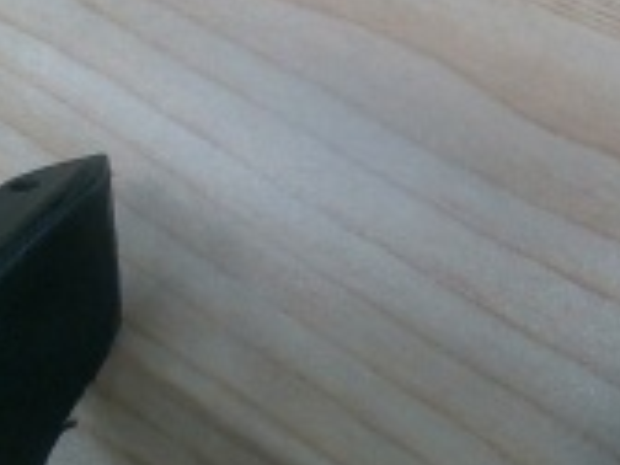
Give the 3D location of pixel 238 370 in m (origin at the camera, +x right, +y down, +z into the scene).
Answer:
(-0.009, 0.017, 0.102)

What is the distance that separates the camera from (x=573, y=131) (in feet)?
0.366

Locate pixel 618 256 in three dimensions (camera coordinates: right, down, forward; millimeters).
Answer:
(41, 3, 105)

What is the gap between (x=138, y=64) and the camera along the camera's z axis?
0.120m

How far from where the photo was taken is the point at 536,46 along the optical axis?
0.117 meters

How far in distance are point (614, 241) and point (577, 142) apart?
0.050ft

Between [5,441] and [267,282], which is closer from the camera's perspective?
[5,441]

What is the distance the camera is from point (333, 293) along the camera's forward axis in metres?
0.105

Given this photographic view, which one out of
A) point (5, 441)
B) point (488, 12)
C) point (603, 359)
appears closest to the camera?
point (5, 441)

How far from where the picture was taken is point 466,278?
0.105 metres

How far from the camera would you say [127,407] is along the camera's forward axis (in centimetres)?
10.1

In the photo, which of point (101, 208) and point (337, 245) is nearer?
point (101, 208)

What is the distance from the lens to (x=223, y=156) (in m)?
0.114

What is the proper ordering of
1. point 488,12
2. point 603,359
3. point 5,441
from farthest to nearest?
point 488,12
point 603,359
point 5,441

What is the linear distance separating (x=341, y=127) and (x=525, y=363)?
0.041 metres

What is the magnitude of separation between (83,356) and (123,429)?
0.018 meters

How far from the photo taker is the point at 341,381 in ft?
0.331

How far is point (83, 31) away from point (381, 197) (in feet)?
0.175

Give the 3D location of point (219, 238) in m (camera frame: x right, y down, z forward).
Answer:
(-0.012, 0.001, 0.109)

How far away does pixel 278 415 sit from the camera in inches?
3.94

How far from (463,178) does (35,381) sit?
6.1 centimetres

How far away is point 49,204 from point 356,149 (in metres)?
0.047

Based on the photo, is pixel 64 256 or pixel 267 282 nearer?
pixel 64 256
